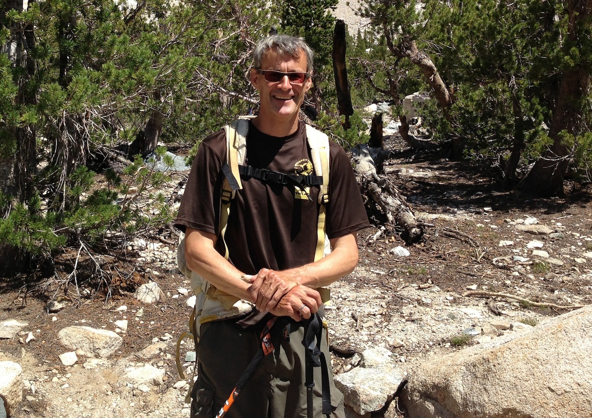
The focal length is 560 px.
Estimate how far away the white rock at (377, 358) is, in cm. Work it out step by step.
Endpoints: (360, 359), (391, 359)
Physical size ≈ 22.8 cm
Size in pixels = 391 − 360 = 31 px
Distance from the camera = focal length × physical size ÷ size in pixels = 560 × 22.8 ÷ 31 = 411.9 cm
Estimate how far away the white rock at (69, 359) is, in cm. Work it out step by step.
Endpoints: (61, 361), (76, 356)
Physical size ≈ 12.4 cm
Size in pixels = √((76 − 61)² + (361 − 356)²) = 16 px
Distance from the camera = focal length × physical size ÷ size in pixels = 560 × 12.4 ÷ 16 = 434.0 cm
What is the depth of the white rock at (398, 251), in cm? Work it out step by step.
Endpoints: (392, 248), (409, 256)
Physical size ≈ 21.4 cm
Size in pixels = √((409 − 392)² + (256 − 248)²) = 19 px
Distance from the camera = focal length × physical size ÷ size in pixels = 560 × 21.4 ÷ 19 = 630.7 cm
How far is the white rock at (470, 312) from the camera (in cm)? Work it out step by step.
Endpoints: (460, 310), (481, 314)
Physical size ≈ 18.7 cm
Size in pixels = √((481 − 460)² + (314 − 310)²) = 21 px
Distance from the camera = focal length × physical size ÷ size in pixels = 560 × 18.7 ÷ 21 = 498.7 cm
